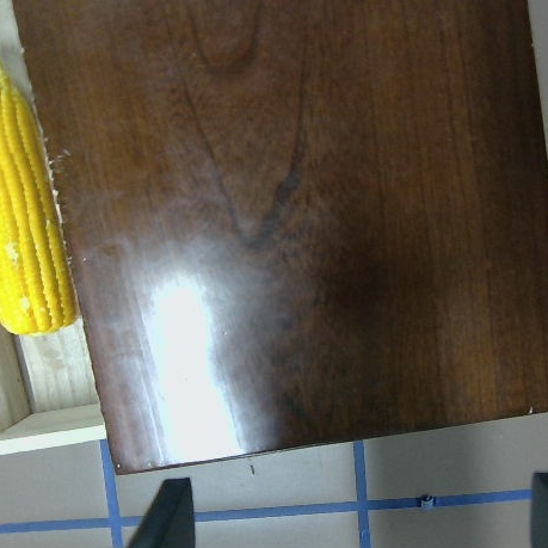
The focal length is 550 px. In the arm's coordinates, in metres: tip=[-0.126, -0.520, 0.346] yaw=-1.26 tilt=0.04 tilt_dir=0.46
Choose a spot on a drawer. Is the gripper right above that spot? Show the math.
Drawer: at (7, 393)
Spot straight below the gripper: (341, 374)
Offset right in the picture ≈ -0.250 m
Offset up in the picture ≈ -0.036 m
Picture right, in the arm's axes = (cos(yaw), sin(yaw)) = (cos(-1.26), sin(-1.26)) = (0.306, -0.952)
Picture up, in the arm's axes = (-sin(yaw), cos(yaw)) = (0.952, 0.306)
Move = offset right × picture right + offset up × picture up = -0.250 × (0.306, -0.952) + (-0.036) × (0.952, 0.306) = (-0.111, 0.227) m
Goal = tip + move = (-0.126, -0.520) + (-0.111, 0.227) = (-0.237, -0.293) m
Distance to move = √((-0.111)² + 0.227²) = 0.253 m
Lined up (within 0.02 m)? 0.253 ≥ 0.02, so no
